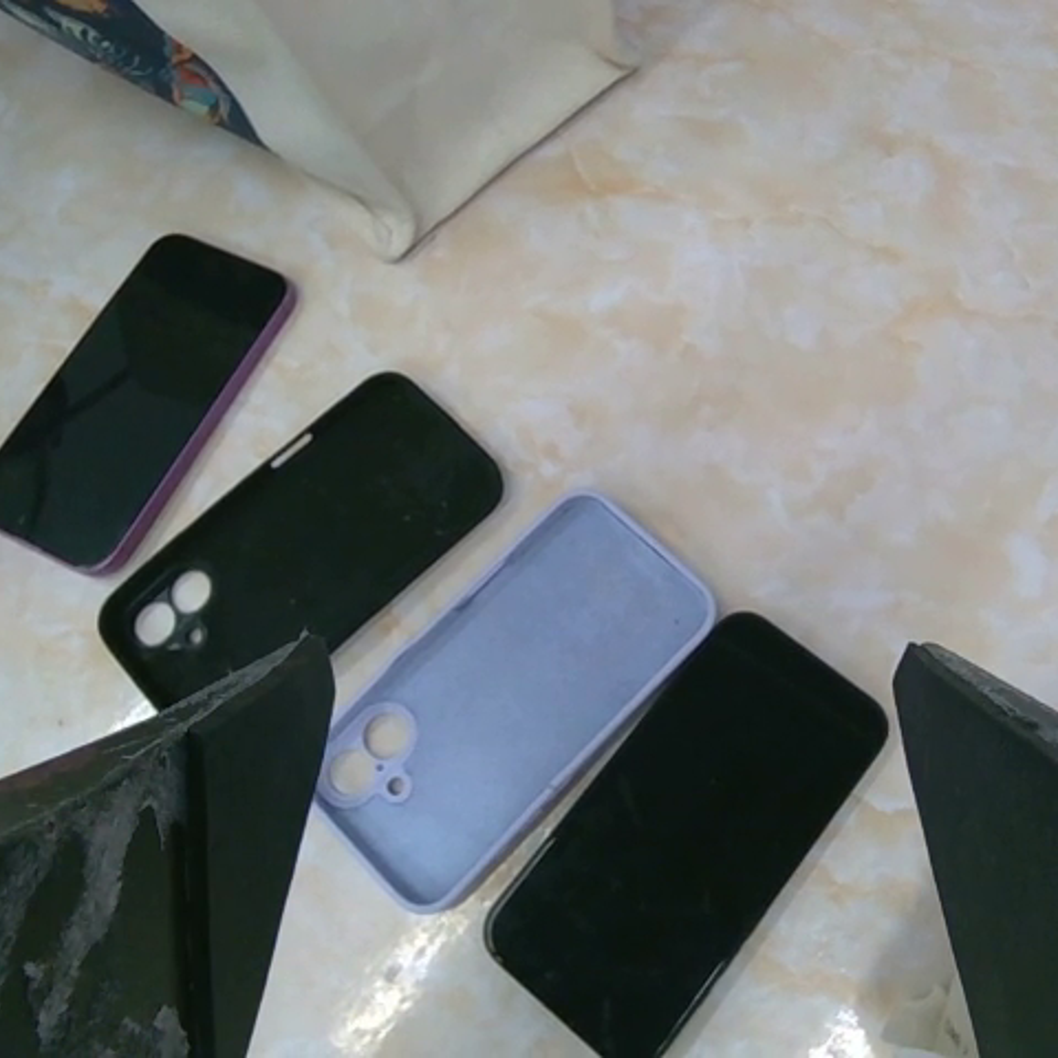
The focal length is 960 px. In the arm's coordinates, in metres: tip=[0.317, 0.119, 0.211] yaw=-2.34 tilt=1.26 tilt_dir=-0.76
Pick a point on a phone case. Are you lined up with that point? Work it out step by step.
Phone case: at (512, 688)
Spot straight below the gripper: (644, 806)
Gap right in the image ≈ -0.047 m
Gap up in the image ≈ 0.042 m
Image right, in the arm's axes = (cos(yaw), sin(yaw)) = (cos(-2.34), sin(-2.34)) = (-0.696, -0.718)
Image up, in the arm's axes = (-sin(yaw), cos(yaw)) = (0.718, -0.696)
Move = gap right × image right + gap up × image up = -0.047 × (-0.696, -0.718) + 0.042 × (0.718, -0.696) = (0.063, 0.005) m
New position = tip + move = (0.317, 0.119) + (0.063, 0.005) = (0.380, 0.124) m
Length of the move = √(0.063² + 0.005²) = 0.063 m
Lined up (within 0.02 m)? 0.063 ≥ 0.02, so no
